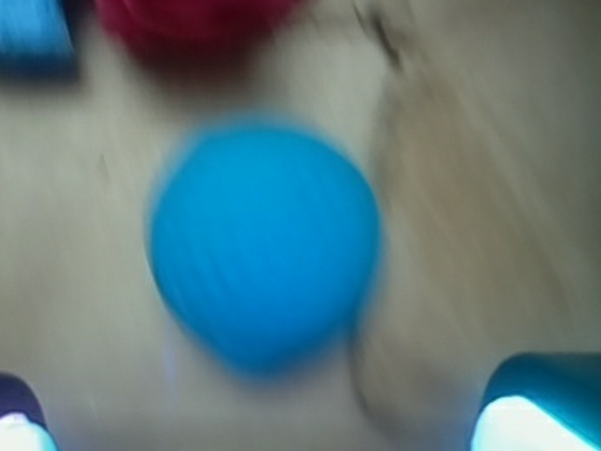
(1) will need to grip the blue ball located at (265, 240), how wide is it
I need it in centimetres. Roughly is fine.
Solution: Approximately 4 cm.
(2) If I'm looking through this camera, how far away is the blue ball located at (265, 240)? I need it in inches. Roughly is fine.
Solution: Approximately 3 in.
